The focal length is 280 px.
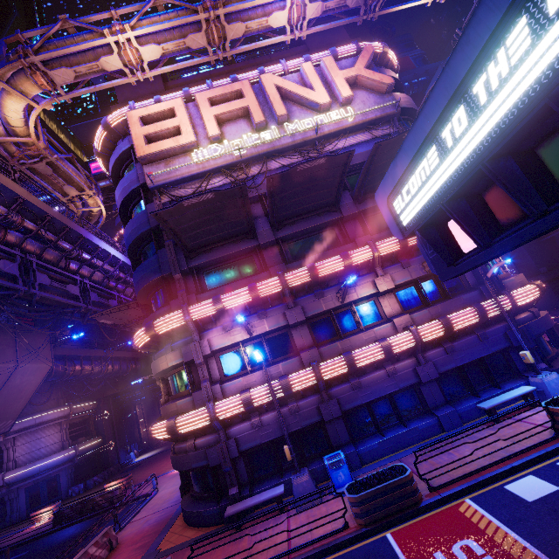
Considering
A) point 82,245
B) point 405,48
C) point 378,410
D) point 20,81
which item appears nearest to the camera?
point 378,410

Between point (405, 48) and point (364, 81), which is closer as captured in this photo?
point (364, 81)

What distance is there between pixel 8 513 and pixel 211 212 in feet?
122

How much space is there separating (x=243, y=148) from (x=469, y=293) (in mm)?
14384

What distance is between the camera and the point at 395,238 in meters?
14.6

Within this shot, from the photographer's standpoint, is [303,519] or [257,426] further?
[257,426]

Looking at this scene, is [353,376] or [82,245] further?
[82,245]

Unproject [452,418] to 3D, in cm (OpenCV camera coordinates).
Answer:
(794, 638, 1280)

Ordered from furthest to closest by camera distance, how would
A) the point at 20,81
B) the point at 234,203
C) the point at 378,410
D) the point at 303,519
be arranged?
the point at 20,81, the point at 378,410, the point at 234,203, the point at 303,519

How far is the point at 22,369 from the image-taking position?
18.2m

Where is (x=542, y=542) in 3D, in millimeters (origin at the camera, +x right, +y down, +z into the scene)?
(5852, 5852, 6211)

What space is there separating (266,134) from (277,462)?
17.1 m

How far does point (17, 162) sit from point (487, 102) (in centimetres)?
2672

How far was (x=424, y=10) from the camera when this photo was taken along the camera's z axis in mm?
68125

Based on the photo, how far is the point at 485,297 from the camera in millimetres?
14453

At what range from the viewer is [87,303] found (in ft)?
69.2

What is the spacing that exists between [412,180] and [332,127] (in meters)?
15.1

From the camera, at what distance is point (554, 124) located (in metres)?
1.91

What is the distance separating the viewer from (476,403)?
13.1 meters

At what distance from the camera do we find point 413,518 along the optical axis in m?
8.41

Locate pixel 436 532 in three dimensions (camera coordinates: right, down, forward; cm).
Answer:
(425, 686, 758)

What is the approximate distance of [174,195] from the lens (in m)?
15.7

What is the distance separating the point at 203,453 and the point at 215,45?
73.0 feet
